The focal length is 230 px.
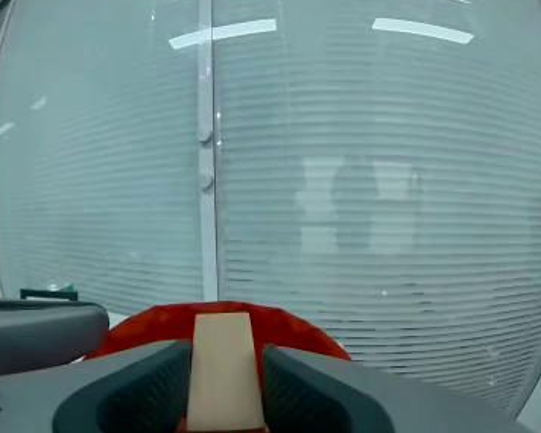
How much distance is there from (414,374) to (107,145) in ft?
3.054

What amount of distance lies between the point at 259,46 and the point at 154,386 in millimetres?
544

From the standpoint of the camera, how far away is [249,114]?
43.1 cm

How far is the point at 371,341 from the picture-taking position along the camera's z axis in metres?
0.447

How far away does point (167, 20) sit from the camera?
42.7cm

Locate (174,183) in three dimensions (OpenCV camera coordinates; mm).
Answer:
(-205, -74, 461)

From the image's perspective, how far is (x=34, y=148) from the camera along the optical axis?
1.608 ft

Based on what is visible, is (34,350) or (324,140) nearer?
(34,350)

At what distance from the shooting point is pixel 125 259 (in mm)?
489

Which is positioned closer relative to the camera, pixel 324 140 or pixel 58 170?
pixel 324 140

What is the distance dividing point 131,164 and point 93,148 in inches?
5.55

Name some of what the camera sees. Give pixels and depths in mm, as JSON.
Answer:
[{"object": "pale wooden block", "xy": [224, 371], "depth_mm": 94}]

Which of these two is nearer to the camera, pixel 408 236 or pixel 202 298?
pixel 408 236

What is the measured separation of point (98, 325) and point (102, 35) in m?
0.761

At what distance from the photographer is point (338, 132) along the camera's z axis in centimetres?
42.1

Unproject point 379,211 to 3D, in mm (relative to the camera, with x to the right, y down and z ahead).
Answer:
(206, -10, 426)

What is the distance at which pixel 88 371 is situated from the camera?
52 millimetres

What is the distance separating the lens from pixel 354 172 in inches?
16.71
